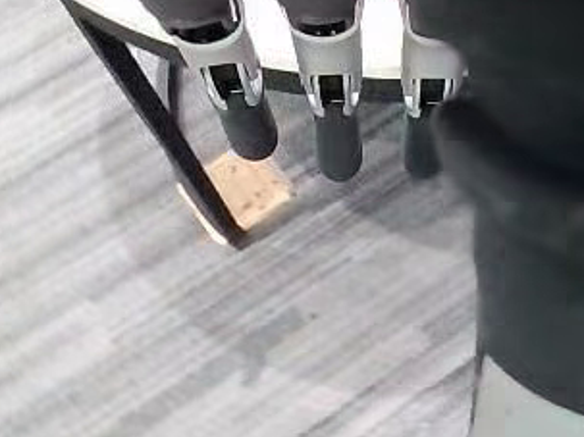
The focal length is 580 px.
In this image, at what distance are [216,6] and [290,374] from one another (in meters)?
0.611

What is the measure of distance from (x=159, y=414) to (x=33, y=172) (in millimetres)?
427

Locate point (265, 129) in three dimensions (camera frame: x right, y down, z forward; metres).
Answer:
(-0.007, -0.025, 0.182)

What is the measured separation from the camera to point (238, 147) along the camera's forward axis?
19.0 centimetres

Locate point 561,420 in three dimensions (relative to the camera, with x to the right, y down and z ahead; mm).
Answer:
(37, 28, 73)

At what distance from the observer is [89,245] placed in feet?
2.781

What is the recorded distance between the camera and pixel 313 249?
2.510 feet

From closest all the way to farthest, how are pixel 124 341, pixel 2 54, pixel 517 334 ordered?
pixel 517 334 → pixel 124 341 → pixel 2 54

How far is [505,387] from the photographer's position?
0.078m

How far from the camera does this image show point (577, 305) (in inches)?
2.59

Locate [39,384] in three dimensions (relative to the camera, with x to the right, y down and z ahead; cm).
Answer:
(-30.3, 20.5, 75.6)

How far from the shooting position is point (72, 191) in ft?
2.956

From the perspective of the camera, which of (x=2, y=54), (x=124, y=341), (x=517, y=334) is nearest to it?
(x=517, y=334)

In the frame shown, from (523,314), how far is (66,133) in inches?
37.90

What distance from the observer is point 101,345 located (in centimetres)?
76.5

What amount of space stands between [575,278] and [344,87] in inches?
4.69

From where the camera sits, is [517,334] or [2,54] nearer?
[517,334]

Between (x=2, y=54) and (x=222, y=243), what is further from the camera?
(x=2, y=54)

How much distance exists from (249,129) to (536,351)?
123mm

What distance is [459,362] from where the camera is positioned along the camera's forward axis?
641 millimetres

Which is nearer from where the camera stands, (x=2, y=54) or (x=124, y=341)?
(x=124, y=341)

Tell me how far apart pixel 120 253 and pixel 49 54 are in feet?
1.312

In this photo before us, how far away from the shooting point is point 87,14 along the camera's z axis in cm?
50.1
